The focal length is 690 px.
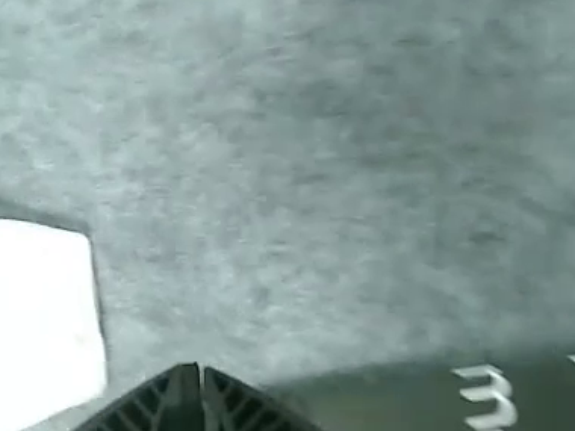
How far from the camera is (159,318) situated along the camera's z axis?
21.2cm

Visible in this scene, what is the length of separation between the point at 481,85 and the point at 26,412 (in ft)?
0.552

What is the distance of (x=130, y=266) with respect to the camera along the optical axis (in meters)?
0.211

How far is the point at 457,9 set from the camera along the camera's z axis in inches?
7.88

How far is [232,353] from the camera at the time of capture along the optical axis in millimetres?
214

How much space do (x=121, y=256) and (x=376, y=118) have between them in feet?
0.286

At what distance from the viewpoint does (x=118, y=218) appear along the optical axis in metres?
0.210

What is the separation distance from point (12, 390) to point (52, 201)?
0.199 ft

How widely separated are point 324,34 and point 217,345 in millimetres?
99

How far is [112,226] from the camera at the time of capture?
0.210 metres

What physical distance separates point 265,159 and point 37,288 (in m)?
0.080

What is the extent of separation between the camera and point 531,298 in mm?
214

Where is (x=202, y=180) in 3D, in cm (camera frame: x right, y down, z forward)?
(-2.6, -1.1, 20.8)

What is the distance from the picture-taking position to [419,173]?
8.17 inches

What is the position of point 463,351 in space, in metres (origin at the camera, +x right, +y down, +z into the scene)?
(0.054, 0.042, 0.216)

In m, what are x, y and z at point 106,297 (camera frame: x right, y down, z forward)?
(-0.057, 0.026, 0.211)

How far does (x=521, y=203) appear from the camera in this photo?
20.9 cm
